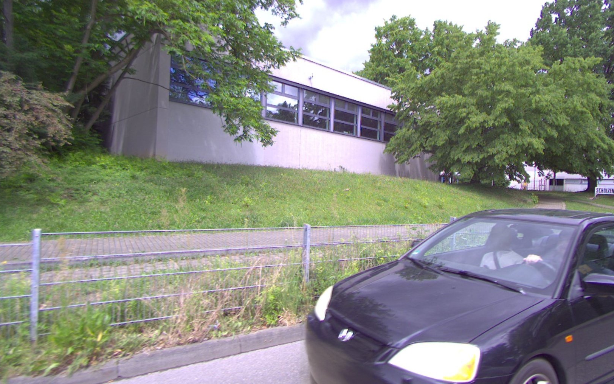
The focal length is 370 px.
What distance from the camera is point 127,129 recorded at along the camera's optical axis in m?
22.3

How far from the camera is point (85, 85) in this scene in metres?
14.5

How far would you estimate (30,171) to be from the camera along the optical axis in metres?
11.3

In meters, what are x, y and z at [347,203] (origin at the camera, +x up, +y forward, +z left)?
(-0.44, 14.53, -1.58)

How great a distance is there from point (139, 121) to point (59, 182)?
34.7 feet

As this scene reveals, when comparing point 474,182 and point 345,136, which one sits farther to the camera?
point 345,136

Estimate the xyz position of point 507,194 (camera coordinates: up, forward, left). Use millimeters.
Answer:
(-140, 23971, -13234)

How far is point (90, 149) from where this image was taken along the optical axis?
16.3m

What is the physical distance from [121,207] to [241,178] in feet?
16.2

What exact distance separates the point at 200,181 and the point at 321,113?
1535 centimetres

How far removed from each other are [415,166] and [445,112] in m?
8.39

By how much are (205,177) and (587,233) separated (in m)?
12.2

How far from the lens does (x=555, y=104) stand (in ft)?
71.5

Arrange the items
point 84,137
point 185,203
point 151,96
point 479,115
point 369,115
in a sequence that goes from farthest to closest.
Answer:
point 369,115
point 479,115
point 151,96
point 84,137
point 185,203

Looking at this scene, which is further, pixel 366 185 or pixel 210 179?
pixel 366 185

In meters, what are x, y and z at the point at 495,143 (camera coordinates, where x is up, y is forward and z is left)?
(2.74, 21.35, -11.06)

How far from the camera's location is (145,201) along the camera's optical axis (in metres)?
10.8

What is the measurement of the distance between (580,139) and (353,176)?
1641cm

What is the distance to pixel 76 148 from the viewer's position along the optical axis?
45.1 ft

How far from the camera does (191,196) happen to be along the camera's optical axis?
39.4 ft

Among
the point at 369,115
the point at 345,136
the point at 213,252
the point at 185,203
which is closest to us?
the point at 213,252

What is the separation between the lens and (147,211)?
10318 millimetres

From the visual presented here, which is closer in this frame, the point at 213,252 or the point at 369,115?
the point at 213,252
